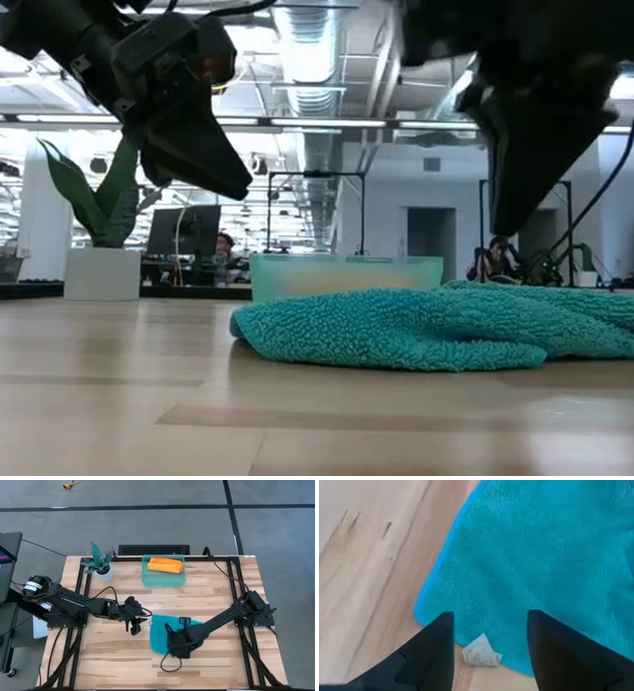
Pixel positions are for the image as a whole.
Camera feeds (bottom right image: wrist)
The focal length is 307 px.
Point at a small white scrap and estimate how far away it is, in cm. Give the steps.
Location: (481, 650)
Opposite edges: (471, 644), (489, 666)
Apparent size = sqrt((489 - 471)**2 + (666 - 644)**2) = 28 px
Physical size ~ 1.9 cm
Distance = focal length * physical size / apparent size = 307 * 1.9 / 28 = 20.8 cm
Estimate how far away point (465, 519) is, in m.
0.25
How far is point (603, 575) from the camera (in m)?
0.24
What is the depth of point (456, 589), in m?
0.22
